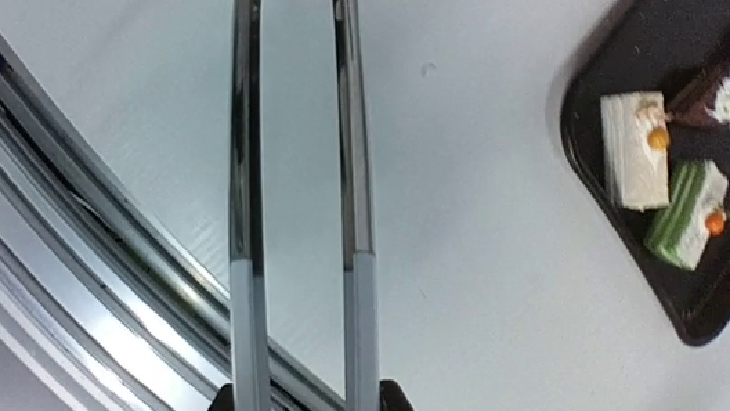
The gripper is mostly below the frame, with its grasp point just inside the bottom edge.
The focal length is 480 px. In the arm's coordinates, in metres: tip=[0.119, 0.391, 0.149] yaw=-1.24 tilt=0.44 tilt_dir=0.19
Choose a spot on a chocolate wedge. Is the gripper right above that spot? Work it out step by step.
Chocolate wedge: pixel (712, 96)
Going straight down, the gripper lands at: (291, 256)
Offset right in the picture ≈ 0.271 m
Offset up in the picture ≈ 0.088 m
Picture right, in the arm's axes = (cos(yaw), sin(yaw)) = (cos(-1.24), sin(-1.24)) = (0.325, -0.946)
Picture up, in the arm's axes = (-sin(yaw), cos(yaw)) = (0.946, 0.325)
Move = offset right × picture right + offset up × picture up = 0.271 × (0.325, -0.946) + 0.088 × (0.946, 0.325) = (0.171, -0.228) m
New position = tip + move = (0.119, 0.391) + (0.171, -0.228) = (0.290, 0.163) m
Length of the move = √(0.171² + (-0.228)²) = 0.285 m
Lined up (within 0.02 m)? 0.285 ≥ 0.02, so no
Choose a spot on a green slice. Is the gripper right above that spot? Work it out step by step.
Green slice: pixel (687, 213)
Going straight down, the gripper lands at: (291, 256)
Offset right in the picture ≈ 0.245 m
Offset up in the picture ≈ 0.013 m
Picture right, in the arm's axes = (cos(yaw), sin(yaw)) = (cos(-1.24), sin(-1.24)) = (0.325, -0.946)
Picture up, in the arm's axes = (-sin(yaw), cos(yaw)) = (0.946, 0.325)
Move = offset right × picture right + offset up × picture up = 0.245 × (0.325, -0.946) + 0.013 × (0.946, 0.325) = (0.092, -0.228) m
New position = tip + move = (0.119, 0.391) + (0.092, -0.228) = (0.211, 0.163) m
Length of the move = √(0.092² + (-0.228)²) = 0.246 m
Lined up (within 0.02 m)? 0.246 ≥ 0.02, so no
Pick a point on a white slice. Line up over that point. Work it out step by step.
White slice: pixel (636, 148)
Going straight down, the gripper lands at: (291, 256)
Offset right in the picture ≈ 0.192 m
Offset up in the picture ≈ 0.055 m
Picture right, in the arm's axes = (cos(yaw), sin(yaw)) = (cos(-1.24), sin(-1.24)) = (0.325, -0.946)
Picture up, in the arm's axes = (-sin(yaw), cos(yaw)) = (0.946, 0.325)
Move = offset right × picture right + offset up × picture up = 0.192 × (0.325, -0.946) + 0.055 × (0.946, 0.325) = (0.114, -0.164) m
New position = tip + move = (0.119, 0.391) + (0.114, -0.164) = (0.233, 0.227) m
Length of the move = √(0.114² + (-0.164)²) = 0.200 m
Already lined up (within 0.02 m)? 0.200 ≥ 0.02, so no
